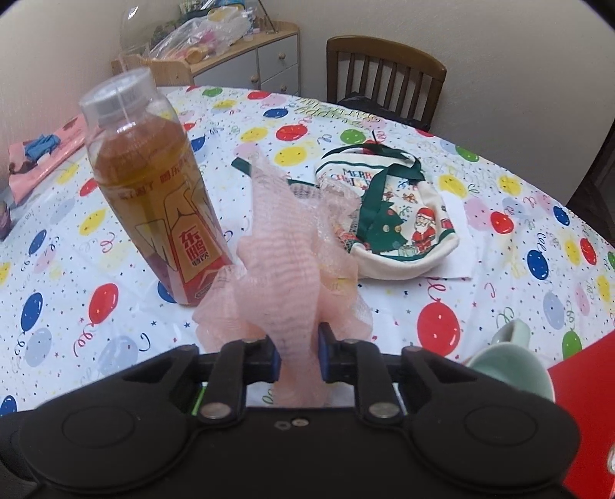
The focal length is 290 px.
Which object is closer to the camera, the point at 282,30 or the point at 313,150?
the point at 313,150

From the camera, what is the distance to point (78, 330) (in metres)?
0.216

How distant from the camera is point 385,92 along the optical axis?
903 mm

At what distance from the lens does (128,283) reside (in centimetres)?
24.7

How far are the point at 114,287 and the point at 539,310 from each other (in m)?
0.443

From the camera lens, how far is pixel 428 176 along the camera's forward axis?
328mm

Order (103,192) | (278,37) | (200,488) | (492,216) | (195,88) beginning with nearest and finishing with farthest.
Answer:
1. (200,488)
2. (103,192)
3. (492,216)
4. (195,88)
5. (278,37)

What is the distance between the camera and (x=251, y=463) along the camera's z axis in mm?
41

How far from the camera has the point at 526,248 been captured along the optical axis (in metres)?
0.267

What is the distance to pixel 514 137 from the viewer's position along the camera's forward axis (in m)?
0.778

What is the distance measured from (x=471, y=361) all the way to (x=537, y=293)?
193 mm

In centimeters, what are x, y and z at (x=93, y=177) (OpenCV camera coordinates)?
(-33.5, -13.6, 35.6)

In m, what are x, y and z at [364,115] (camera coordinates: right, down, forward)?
(0.103, -0.242, 0.420)

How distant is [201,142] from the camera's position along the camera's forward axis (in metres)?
0.380

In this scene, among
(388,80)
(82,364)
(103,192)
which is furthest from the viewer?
(388,80)

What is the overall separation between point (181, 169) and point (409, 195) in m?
0.219

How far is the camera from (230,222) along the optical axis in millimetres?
289

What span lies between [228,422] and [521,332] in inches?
7.54

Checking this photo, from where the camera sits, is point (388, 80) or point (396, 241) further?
point (388, 80)

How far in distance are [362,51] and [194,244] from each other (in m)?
0.997

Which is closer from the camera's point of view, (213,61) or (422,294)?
(422,294)

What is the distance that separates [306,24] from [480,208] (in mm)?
993

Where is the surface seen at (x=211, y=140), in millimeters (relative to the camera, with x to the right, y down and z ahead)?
(-132, -180, 382)
